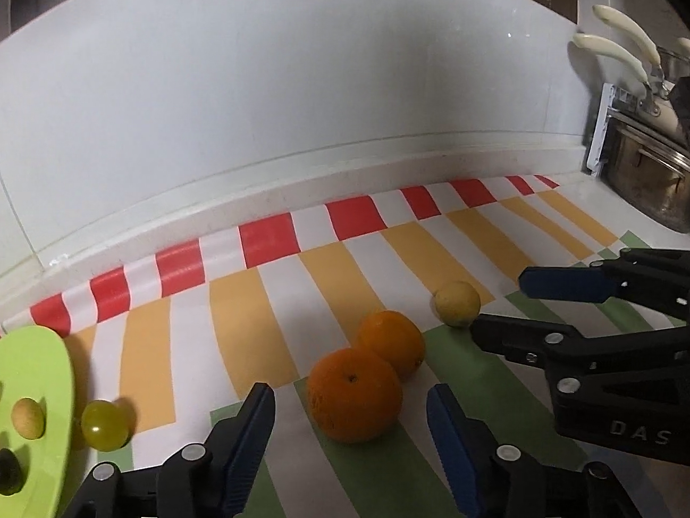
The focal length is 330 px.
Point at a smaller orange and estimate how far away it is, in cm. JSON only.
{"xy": [393, 342], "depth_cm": 15.3}
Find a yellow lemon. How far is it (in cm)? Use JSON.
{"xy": [455, 302], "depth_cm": 17.9}
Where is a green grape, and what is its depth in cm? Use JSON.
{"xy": [102, 423], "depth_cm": 12.3}
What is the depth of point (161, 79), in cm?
15.8
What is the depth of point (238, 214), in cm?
24.1
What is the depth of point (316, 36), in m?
0.185
